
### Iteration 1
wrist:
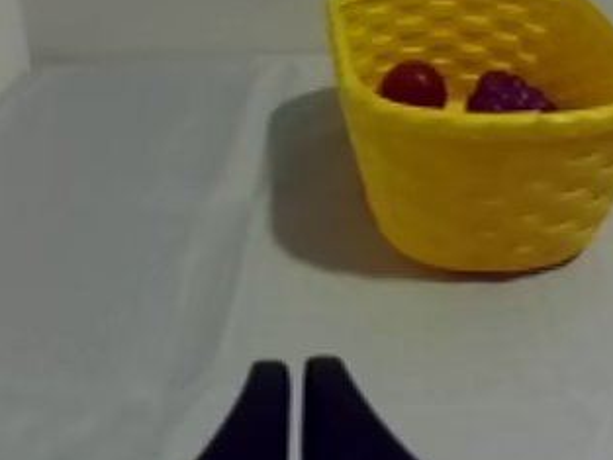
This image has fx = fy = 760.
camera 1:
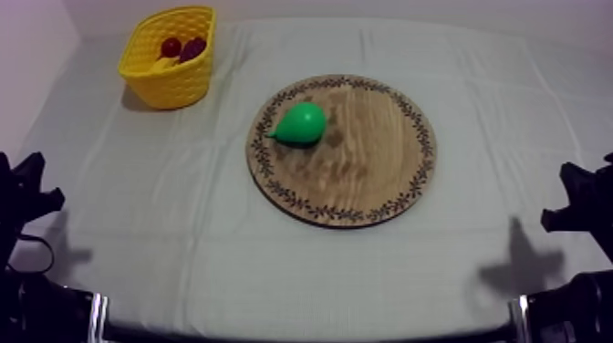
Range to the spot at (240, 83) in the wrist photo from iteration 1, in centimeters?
about 64.3cm

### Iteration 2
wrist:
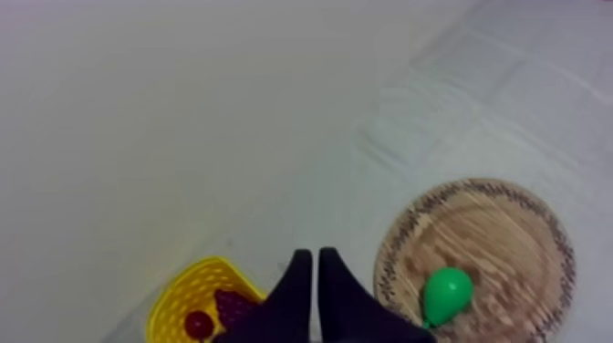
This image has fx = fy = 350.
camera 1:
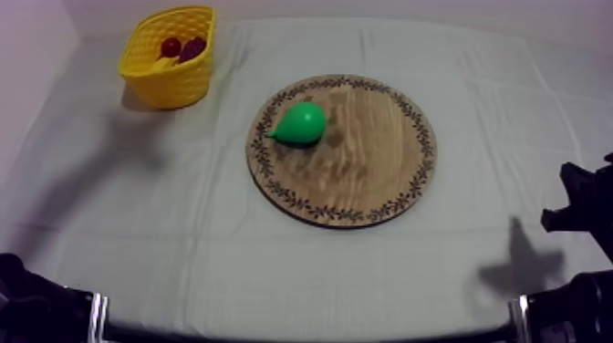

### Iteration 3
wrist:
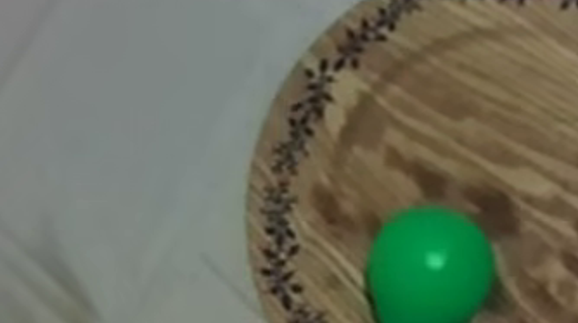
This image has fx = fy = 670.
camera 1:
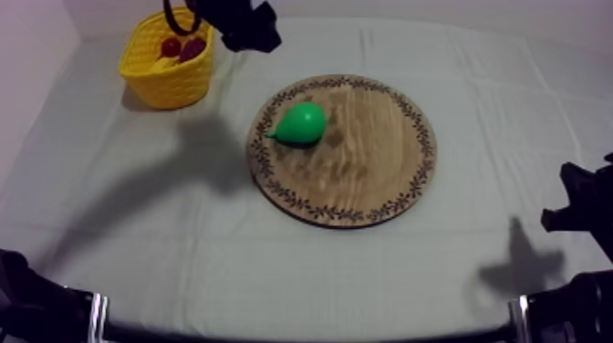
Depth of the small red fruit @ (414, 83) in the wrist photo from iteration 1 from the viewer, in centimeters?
about 53.6cm
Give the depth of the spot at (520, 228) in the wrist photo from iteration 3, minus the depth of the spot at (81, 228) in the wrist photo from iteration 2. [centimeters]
-9.5cm
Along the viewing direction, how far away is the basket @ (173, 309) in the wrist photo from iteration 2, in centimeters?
about 52.2cm
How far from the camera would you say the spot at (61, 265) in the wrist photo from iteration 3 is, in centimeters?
about 48.7cm
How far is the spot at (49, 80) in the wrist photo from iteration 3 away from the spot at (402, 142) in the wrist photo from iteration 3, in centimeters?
about 30.6cm
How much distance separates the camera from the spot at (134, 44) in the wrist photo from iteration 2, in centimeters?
about 42.1cm
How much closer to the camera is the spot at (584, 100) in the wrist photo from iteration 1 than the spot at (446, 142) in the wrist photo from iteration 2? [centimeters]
15.0cm
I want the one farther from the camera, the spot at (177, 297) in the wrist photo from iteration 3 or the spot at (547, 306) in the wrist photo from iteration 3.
the spot at (177, 297) in the wrist photo from iteration 3
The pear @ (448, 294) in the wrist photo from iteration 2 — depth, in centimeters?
about 43.0cm
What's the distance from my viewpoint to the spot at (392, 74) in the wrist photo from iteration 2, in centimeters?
about 74.6cm
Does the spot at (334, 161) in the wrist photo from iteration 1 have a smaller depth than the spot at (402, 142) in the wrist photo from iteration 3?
no
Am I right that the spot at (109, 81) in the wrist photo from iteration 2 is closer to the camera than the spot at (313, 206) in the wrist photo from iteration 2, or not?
yes
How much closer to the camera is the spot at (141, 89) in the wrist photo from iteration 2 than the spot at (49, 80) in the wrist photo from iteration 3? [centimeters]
8.7cm
